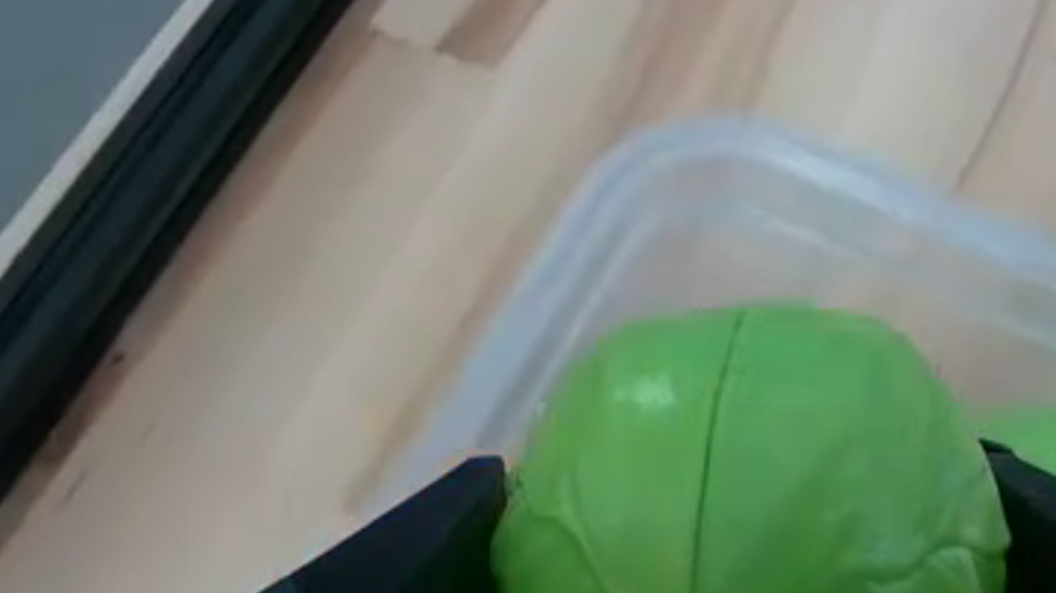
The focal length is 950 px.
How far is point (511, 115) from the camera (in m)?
0.250
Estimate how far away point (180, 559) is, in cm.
21.1
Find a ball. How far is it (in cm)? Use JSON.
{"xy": [570, 524], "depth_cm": 8.4}
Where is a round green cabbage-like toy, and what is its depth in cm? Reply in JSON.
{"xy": [752, 547], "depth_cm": 7.9}
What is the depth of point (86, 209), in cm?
22.7
